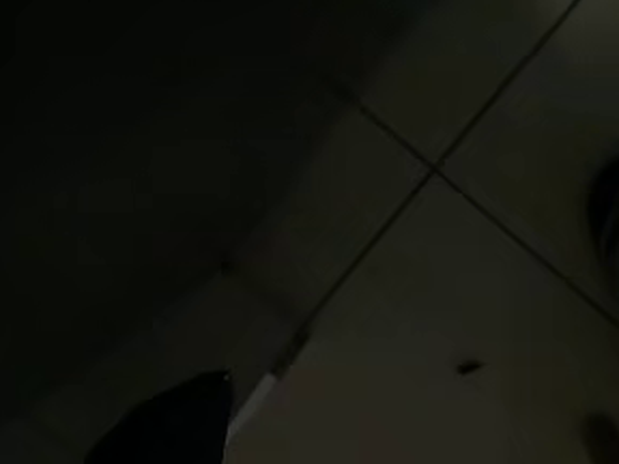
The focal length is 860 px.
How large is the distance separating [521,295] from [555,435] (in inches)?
4.74

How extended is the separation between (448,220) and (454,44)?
12.3 cm

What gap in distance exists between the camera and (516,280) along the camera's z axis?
623 millimetres

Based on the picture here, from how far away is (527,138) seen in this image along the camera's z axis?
0.598 meters

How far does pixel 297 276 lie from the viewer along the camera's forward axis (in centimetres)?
64.2

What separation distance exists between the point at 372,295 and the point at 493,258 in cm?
9.3

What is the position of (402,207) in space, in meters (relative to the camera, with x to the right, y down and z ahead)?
(0.068, -0.018, 0.622)

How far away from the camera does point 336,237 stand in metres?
0.632

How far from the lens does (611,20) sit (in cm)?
56.8

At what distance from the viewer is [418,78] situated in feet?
1.959

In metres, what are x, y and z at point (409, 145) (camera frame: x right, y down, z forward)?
(0.071, -0.061, 0.610)

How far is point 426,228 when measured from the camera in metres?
0.623

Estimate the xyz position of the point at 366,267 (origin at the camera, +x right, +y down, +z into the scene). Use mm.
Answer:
(43, 26, 636)

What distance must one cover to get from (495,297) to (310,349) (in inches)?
5.72

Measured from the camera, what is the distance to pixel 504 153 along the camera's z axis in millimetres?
603

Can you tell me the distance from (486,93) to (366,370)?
0.226 metres

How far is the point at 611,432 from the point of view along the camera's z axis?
63.2 cm

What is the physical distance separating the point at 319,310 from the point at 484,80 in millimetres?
206
